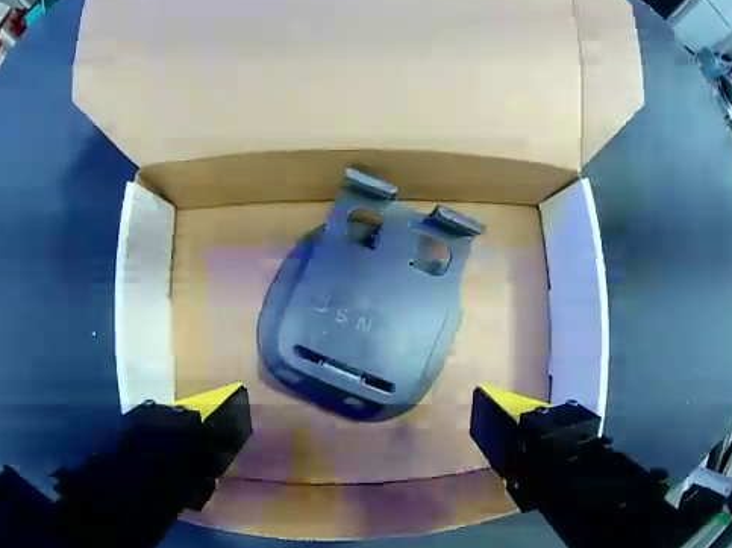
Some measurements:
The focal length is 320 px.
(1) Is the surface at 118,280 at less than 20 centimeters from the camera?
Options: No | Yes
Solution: Yes
